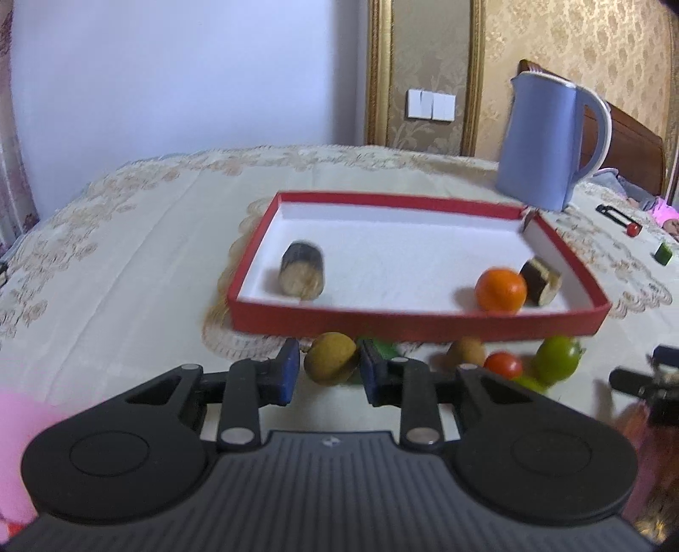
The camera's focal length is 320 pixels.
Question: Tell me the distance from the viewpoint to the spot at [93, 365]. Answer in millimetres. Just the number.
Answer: 177

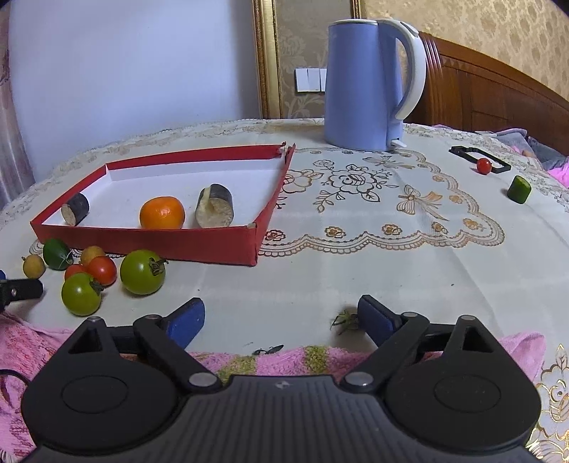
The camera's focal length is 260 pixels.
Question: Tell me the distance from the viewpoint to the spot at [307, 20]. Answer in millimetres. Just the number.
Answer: 699

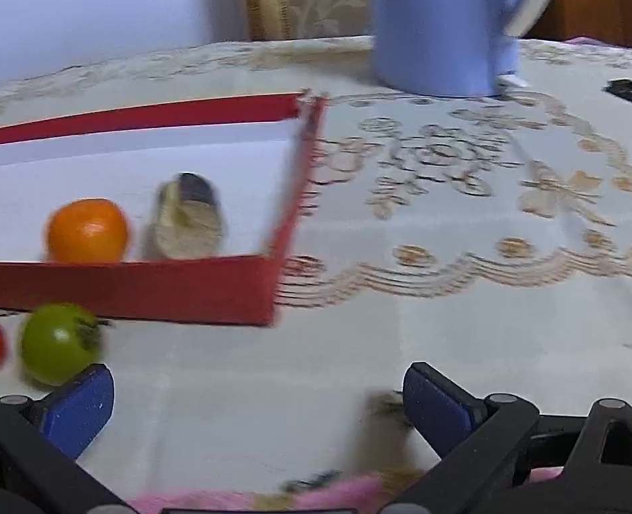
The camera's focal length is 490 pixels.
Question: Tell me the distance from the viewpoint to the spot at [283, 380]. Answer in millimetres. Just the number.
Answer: 179

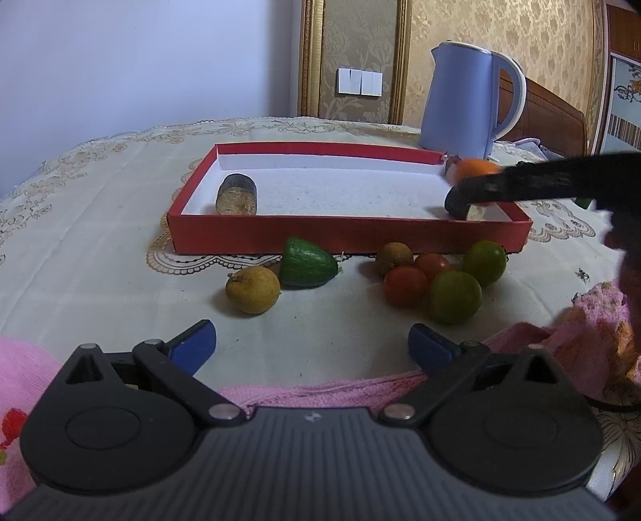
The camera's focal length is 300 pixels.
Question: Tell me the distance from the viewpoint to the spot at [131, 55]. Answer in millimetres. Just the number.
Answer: 646

